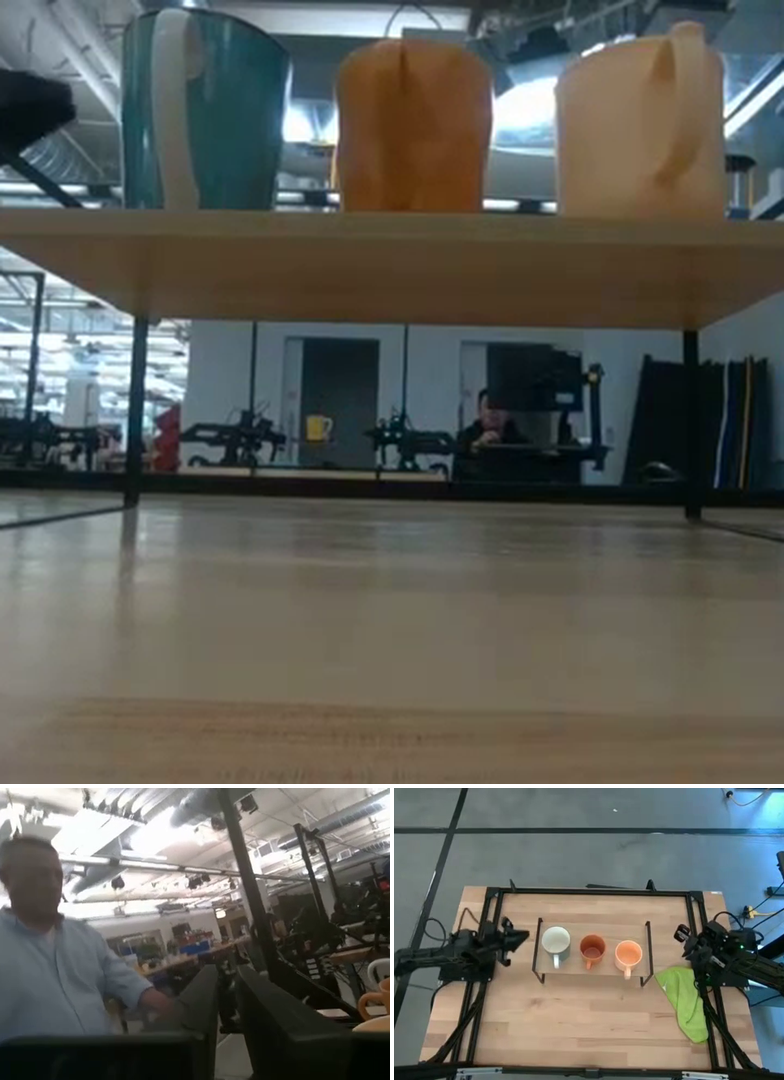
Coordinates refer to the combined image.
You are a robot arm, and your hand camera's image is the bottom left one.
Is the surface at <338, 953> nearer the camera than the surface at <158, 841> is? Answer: Yes.
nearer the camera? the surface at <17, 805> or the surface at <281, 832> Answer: The surface at <17, 805>.
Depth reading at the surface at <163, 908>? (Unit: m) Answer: 5.23 meters.
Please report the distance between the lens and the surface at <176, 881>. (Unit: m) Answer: 5.28 meters.
